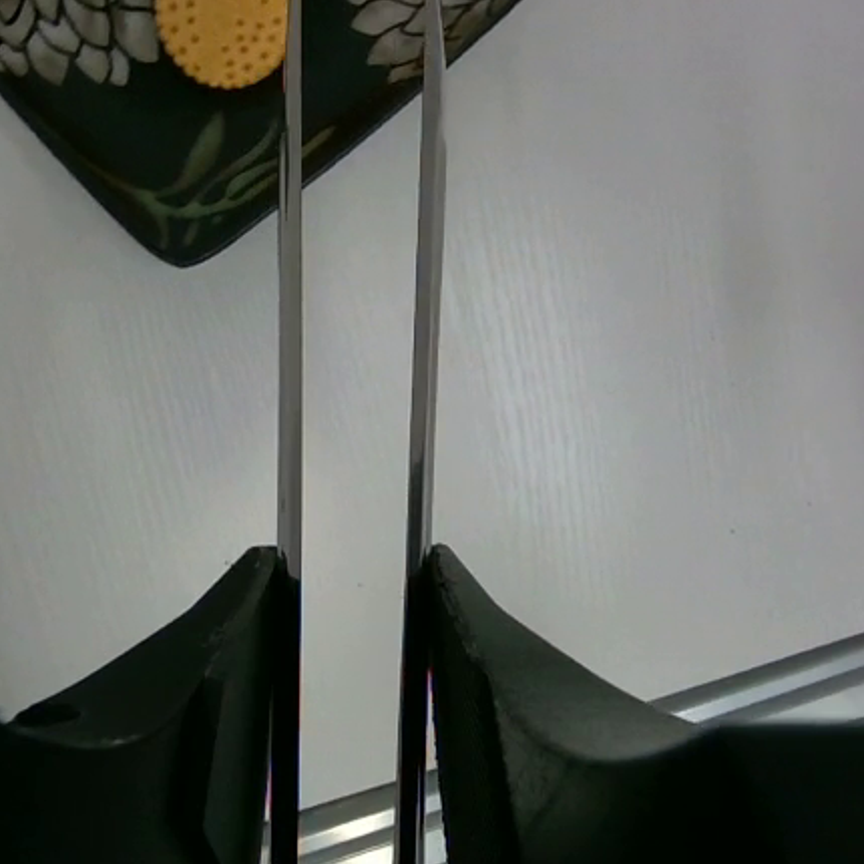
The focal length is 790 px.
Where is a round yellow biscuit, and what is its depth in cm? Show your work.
Pixel: (220, 25)
Opposite edges: (159, 34), (284, 34)
Size in the image = 284 − 159 = 125 px
True size ≈ 4.3 cm
Distance from the camera = focal length × true size / size in the image = 790 × 4.3 / 125 = 27.2 cm
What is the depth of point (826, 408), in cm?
37.0
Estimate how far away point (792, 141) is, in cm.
34.0
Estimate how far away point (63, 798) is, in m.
0.033
